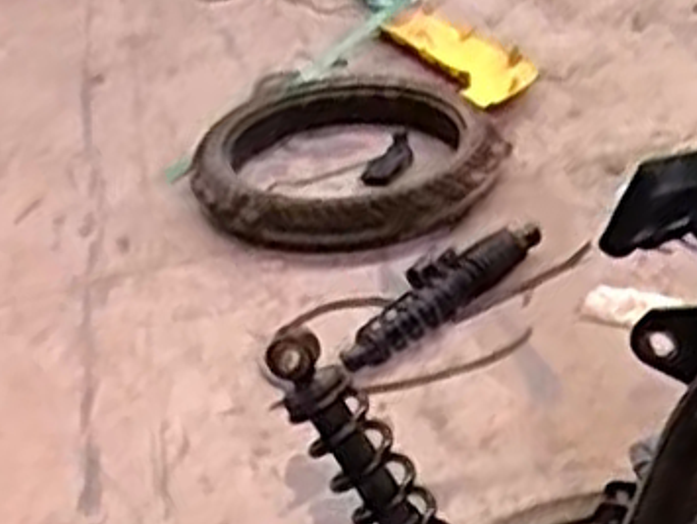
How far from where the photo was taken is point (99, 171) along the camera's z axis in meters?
1.792

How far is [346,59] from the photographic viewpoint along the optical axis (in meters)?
2.052

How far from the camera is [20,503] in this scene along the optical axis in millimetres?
1223

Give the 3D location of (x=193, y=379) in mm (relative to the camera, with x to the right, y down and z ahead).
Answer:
(-167, 127, 1393)

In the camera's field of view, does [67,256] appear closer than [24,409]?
No

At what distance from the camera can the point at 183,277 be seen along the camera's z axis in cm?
154.8

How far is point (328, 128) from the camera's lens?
1.804 meters

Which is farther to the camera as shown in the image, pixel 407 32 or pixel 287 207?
pixel 407 32

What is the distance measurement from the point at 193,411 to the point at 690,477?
79.5 centimetres

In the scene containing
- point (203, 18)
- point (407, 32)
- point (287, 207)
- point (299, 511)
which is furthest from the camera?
point (203, 18)

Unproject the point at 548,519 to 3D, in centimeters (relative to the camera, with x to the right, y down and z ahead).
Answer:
(16.2, 20.8, 103.4)

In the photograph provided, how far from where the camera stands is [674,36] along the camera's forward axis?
2.027 m

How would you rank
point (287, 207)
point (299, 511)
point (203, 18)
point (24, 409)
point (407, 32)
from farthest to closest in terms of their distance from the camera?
1. point (203, 18)
2. point (407, 32)
3. point (287, 207)
4. point (24, 409)
5. point (299, 511)

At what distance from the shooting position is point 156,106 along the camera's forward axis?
79.36 inches

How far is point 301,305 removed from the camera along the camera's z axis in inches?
58.59

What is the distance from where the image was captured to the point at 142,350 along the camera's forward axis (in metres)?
1.403

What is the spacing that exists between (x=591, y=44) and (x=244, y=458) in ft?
3.553

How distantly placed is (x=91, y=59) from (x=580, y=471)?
126.1 cm

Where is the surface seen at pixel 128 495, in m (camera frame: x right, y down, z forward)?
(-0.204, 0.216, 1.191)

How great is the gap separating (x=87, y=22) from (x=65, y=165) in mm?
593

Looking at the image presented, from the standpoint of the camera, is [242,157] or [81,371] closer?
[81,371]

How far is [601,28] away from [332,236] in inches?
31.05

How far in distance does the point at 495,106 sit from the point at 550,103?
0.088 m
